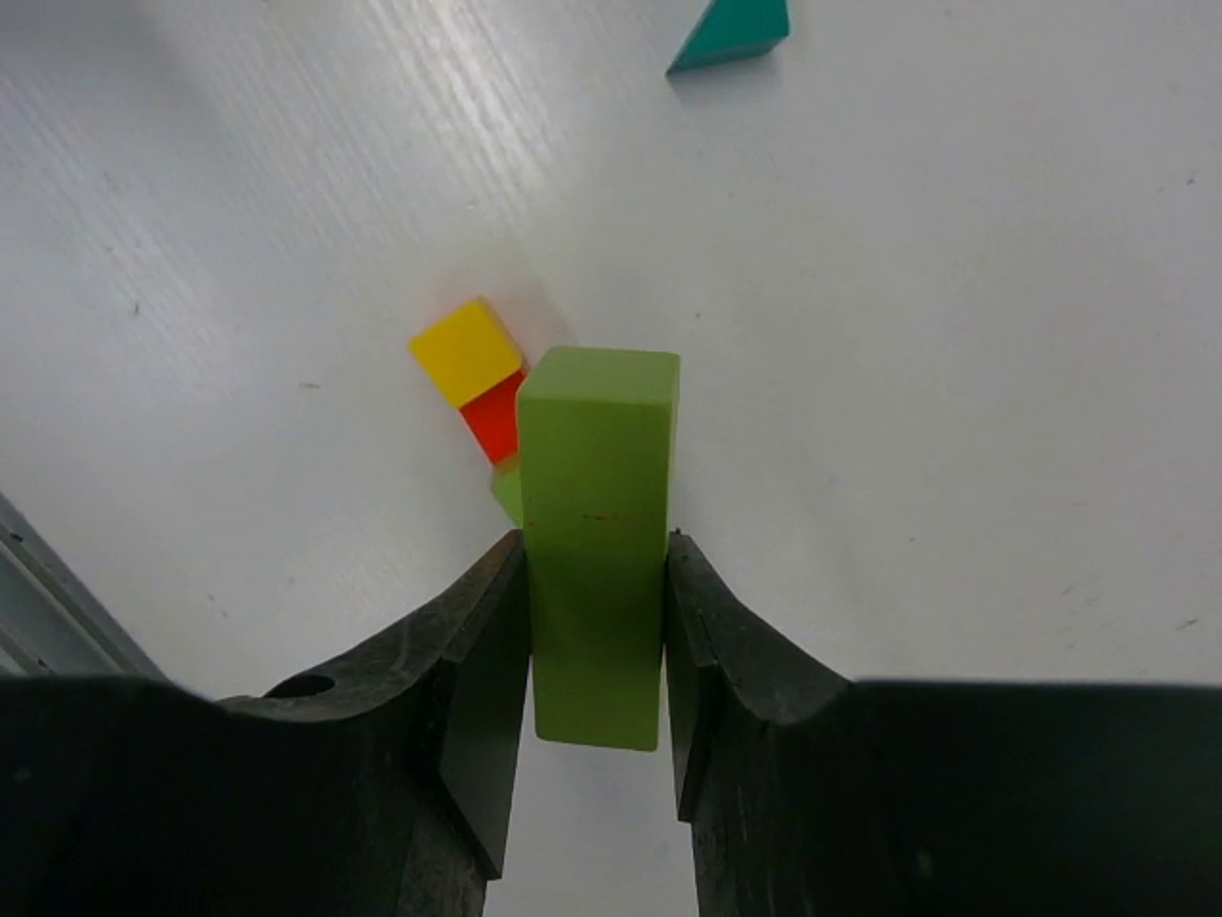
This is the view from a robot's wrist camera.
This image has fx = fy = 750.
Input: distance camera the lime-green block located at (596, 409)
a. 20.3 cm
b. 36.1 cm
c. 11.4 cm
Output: c
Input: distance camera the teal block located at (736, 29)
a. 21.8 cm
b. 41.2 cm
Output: a
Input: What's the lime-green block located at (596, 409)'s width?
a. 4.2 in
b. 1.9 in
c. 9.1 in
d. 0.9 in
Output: d
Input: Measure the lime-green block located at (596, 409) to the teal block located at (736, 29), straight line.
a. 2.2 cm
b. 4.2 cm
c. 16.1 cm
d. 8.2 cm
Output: c
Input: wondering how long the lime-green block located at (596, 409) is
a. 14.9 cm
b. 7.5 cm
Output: b
